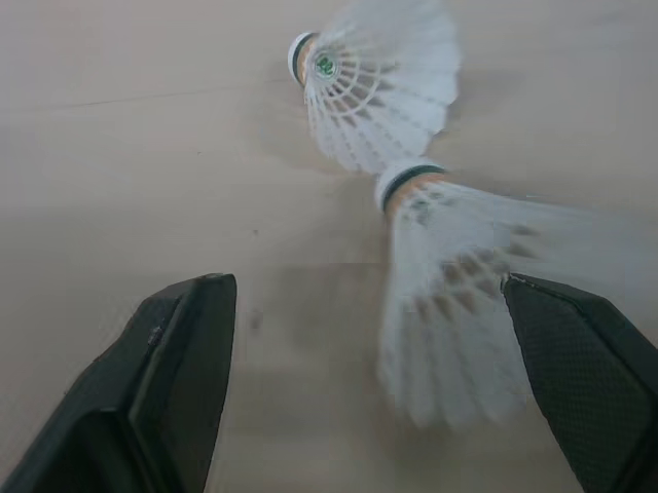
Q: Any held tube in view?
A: No.
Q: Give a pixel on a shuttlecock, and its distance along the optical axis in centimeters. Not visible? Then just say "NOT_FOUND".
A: x=452, y=308, 10.3 cm
